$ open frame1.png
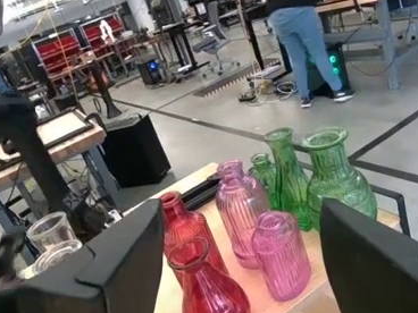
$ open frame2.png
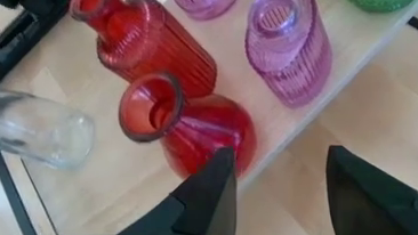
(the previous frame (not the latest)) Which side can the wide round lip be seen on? Right
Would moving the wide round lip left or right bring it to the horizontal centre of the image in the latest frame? Right
